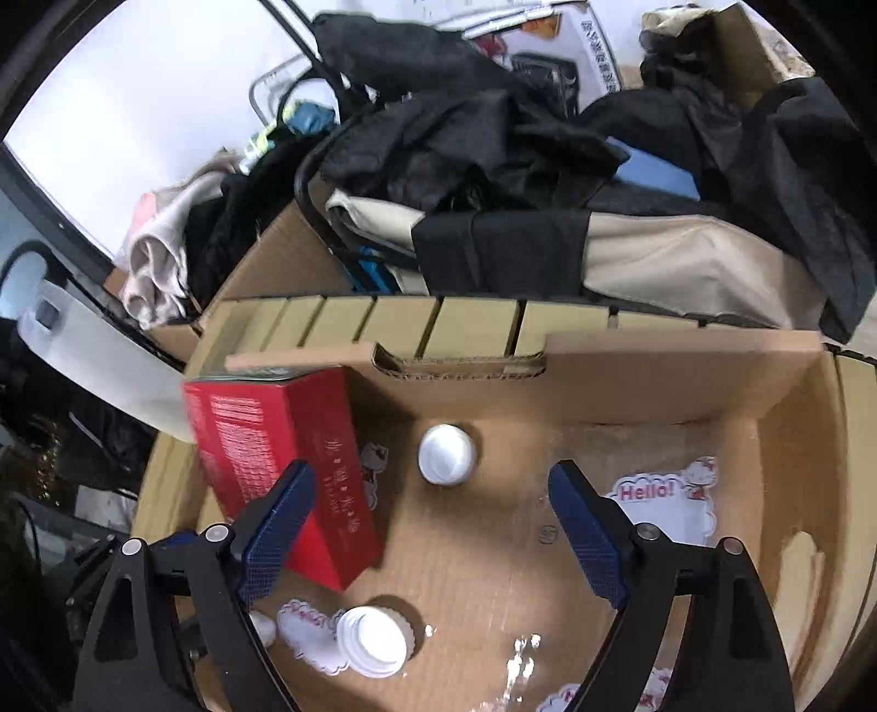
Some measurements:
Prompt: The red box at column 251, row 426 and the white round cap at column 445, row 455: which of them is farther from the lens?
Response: the white round cap

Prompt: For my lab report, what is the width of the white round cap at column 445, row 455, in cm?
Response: 2.9 cm

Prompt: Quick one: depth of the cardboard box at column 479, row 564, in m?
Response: 0.142 m

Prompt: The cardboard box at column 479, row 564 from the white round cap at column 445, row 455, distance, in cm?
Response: 5.8 cm

